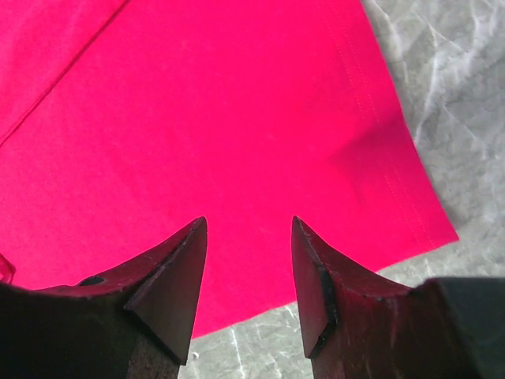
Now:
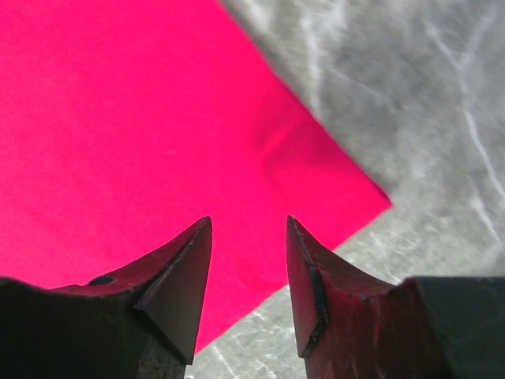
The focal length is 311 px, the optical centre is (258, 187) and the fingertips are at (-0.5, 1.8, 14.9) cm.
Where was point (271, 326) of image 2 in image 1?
[296, 324]
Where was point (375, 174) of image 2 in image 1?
[448, 207]
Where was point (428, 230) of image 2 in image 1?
[480, 273]
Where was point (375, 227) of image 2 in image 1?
[431, 256]
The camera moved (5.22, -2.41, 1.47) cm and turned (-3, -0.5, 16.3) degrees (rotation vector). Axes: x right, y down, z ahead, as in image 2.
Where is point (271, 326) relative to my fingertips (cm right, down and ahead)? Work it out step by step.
Same point in image 1: (296, 324)
Lens distortion: small
Without the rotation = (296, 324) rotated by (3, 0.5, -16.3) degrees = (332, 289)
Parallax in x = 332 - 271 = 61 px
Pixels from centre = 332 - 258 = 74 px
Depth = (focal length · move right - pixels from centre · move ahead) / parallax = (311 · 5.22 - 74 · 1.47) / 61 = (1623.42 - 108.78) / 61 = 1514.64 / 61 = 24.8 cm
Right of the camera = (x - centre x) · depth / focal length = (271 - 258) · 24.8 / 311 = 1.0 cm
Down from the camera = (y - centre y) · depth / focal length = (326 - 187) · 24.8 / 311 = 11.1 cm
Offset = (right, down, depth) - fingertips = (1.0, 11.1, 24.8) - (-0.5, 1.8, 14.9) = (1.5, 9.3, 9.9) cm
Would closing now pinch that exact spot? no
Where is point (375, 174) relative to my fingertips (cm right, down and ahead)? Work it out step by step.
Same point in image 1: (448, 207)
Lens distortion: small
Without the rotation = (448, 207) rotated by (3, 0.5, -16.3) degrees = (448, 136)
Parallax in x = 448 - 375 = 73 px
Pixels from centre = 448 - 258 = 190 px
Depth = (focal length · move right - pixels from centre · move ahead) / parallax = (311 · 5.22 - 190 · 1.47) / 73 = (1623.42 - 279.3) / 73 = 1344.12 / 73 = 18.4 cm
Right of the camera = (x - centre x) · depth / focal length = (375 - 258) · 18.4 / 311 = 6.9 cm
Down from the camera = (y - centre y) · depth / focal length = (174 - 187) · 18.4 / 311 = -0.8 cm
Offset = (right, down, depth) - fingertips = (6.9, -0.8, 18.4) - (-0.5, 1.8, 14.9) = (7.4, -2.6, 3.5) cm
Would closing now pinch that exact spot? no
